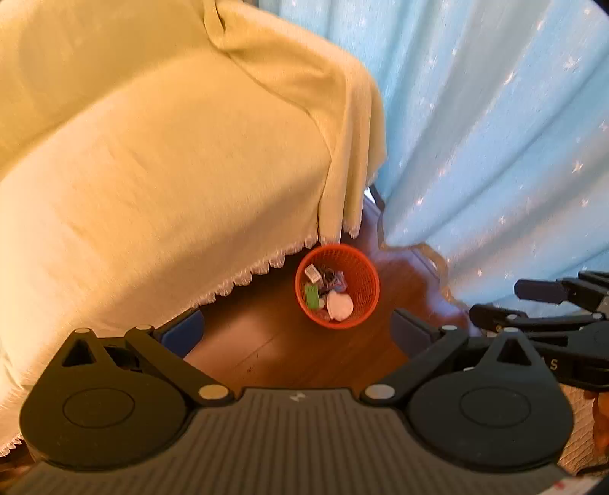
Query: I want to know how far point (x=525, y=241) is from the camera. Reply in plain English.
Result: From the lens, point (x=525, y=241) is about 40.8 cm away.
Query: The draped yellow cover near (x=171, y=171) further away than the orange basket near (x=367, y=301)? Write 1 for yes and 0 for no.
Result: 0
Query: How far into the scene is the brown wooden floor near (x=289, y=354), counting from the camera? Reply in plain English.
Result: The camera sees the brown wooden floor near (x=289, y=354) at a depth of 73.1 cm.
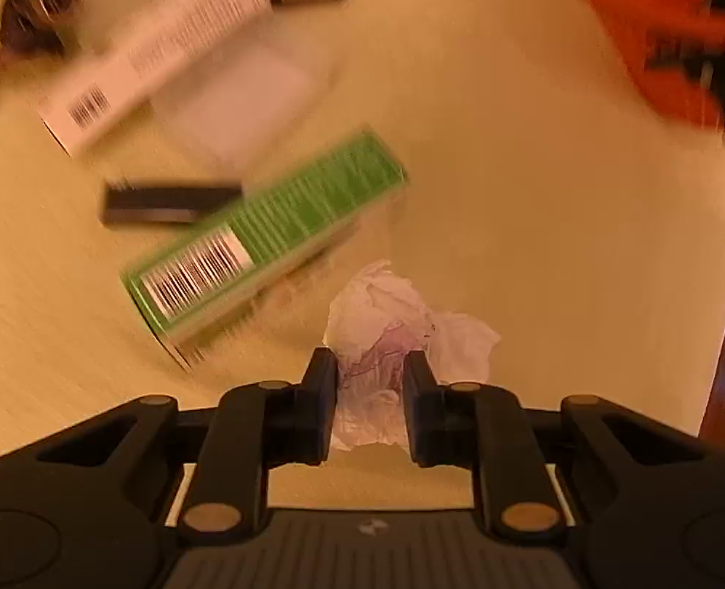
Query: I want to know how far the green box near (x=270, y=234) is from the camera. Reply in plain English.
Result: From the lens, the green box near (x=270, y=234) is about 18.5 cm away.
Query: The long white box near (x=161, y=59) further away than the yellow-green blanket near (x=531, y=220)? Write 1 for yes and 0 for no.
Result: 0
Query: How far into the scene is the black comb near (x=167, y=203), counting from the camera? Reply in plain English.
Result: The camera sees the black comb near (x=167, y=203) at a depth of 22.8 cm.
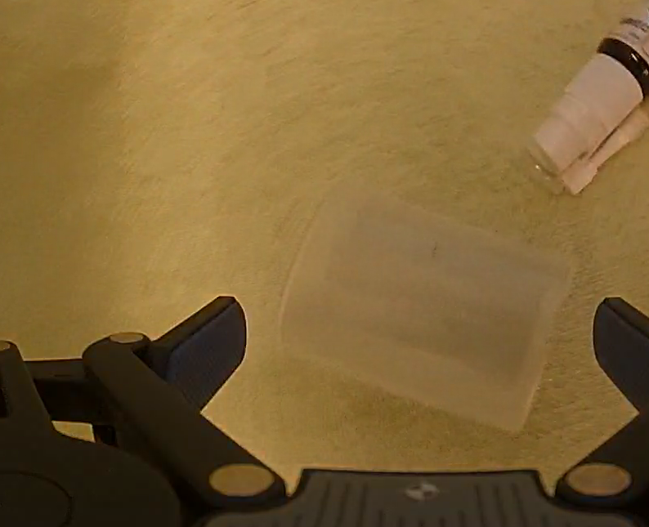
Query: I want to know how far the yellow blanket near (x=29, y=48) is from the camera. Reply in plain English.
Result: From the lens, the yellow blanket near (x=29, y=48) is about 21.2 cm away.
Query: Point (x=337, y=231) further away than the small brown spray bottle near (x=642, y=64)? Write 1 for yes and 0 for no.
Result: 1
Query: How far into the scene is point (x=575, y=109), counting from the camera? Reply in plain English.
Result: The camera sees point (x=575, y=109) at a depth of 16.9 cm.
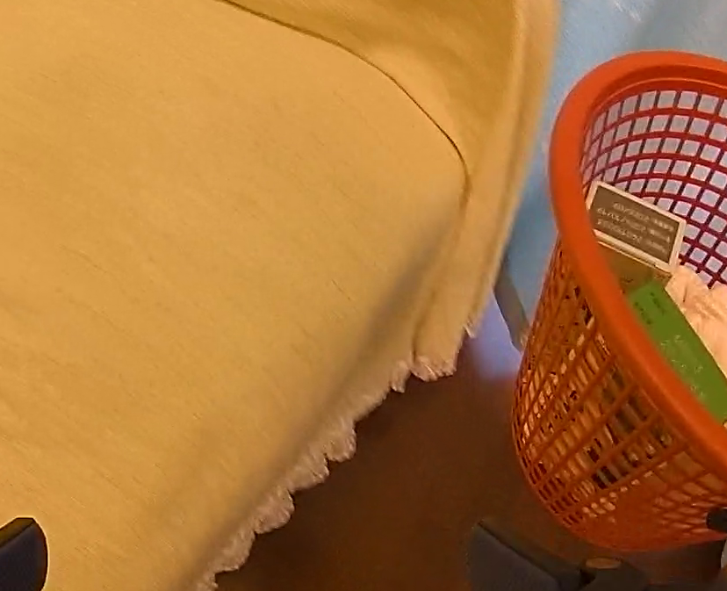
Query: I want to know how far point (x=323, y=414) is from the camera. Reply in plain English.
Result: From the lens, point (x=323, y=414) is about 42.2 cm away.
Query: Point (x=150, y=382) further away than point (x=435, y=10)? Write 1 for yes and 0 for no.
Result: 0
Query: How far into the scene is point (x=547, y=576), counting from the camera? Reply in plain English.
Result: The camera sees point (x=547, y=576) at a depth of 9.6 cm.
